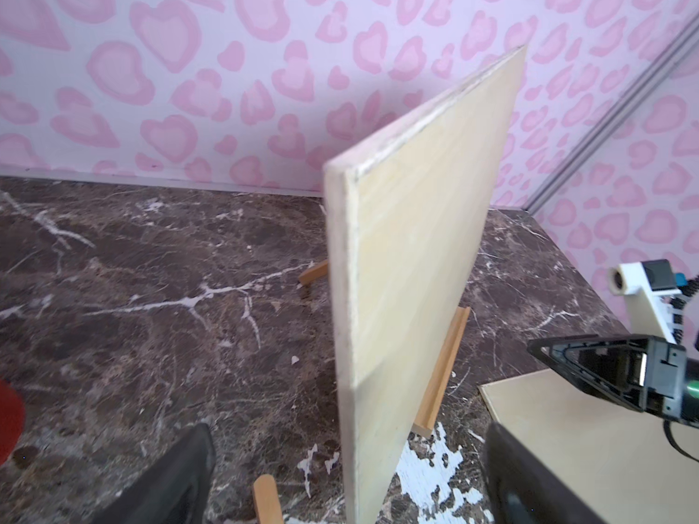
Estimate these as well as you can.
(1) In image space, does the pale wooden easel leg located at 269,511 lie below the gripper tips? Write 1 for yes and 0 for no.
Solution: 1.
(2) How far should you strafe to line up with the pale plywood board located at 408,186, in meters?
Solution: Right: 0.020 m.
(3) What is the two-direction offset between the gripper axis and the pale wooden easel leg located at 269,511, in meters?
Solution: Left: 0.064 m and down: 0.200 m.
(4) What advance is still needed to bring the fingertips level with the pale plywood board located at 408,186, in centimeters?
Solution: 3.9 cm.
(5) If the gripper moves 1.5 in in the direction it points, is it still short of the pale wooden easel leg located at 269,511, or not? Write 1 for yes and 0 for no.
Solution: 1
